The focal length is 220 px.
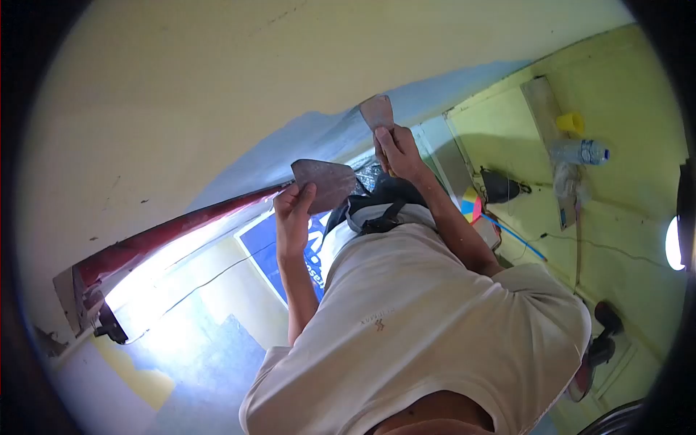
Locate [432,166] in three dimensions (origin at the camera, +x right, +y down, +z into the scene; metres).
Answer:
(0.712, -0.462, 1.953)

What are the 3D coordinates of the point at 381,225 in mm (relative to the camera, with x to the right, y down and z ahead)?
(50, 19, 438)

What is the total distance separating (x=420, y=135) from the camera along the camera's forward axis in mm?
1911

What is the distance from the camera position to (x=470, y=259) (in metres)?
0.389

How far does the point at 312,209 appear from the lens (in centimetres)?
38.9

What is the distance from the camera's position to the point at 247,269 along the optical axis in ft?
6.649

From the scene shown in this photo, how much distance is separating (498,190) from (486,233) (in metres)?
0.607

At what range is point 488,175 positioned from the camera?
59.77 inches

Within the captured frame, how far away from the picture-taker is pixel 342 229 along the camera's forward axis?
525 mm

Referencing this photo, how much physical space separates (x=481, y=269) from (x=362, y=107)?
371 mm

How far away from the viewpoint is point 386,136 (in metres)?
0.349

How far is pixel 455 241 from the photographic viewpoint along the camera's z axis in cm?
39.3

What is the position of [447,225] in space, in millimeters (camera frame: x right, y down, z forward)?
(173, 18, 394)

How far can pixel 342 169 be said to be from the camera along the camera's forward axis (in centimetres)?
37.3

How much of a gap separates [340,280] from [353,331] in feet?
0.398
